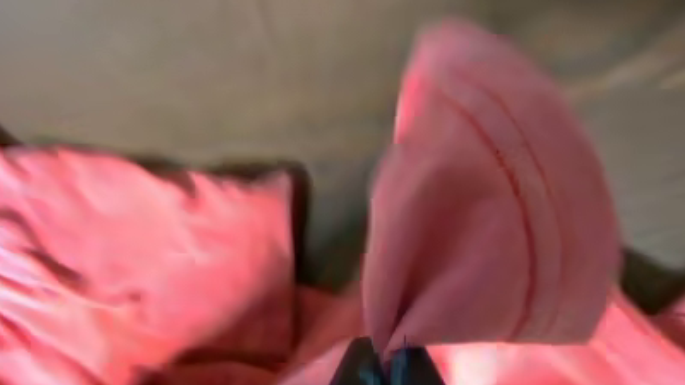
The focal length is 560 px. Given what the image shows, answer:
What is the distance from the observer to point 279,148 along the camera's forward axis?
293mm

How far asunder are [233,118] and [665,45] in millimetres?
211

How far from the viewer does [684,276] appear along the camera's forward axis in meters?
0.223

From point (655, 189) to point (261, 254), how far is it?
19.1 centimetres

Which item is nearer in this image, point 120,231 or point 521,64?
point 521,64

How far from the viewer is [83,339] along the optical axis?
0.348m

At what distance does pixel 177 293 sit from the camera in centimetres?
31.8

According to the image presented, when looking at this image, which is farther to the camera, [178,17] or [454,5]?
[178,17]

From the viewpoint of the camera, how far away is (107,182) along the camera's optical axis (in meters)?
0.332

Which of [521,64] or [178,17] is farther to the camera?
[178,17]

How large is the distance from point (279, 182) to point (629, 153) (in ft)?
0.547

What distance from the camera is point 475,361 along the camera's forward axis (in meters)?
0.242

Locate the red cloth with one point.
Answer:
(490,195)

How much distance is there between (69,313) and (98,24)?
17.5 cm

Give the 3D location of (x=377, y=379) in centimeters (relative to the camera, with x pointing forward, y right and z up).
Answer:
(8.0, 0.5, -2.7)

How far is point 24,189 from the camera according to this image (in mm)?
359

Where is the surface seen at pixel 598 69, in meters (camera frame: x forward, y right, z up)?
(0.231, 0.111, 0.053)

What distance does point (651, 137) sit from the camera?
0.225m
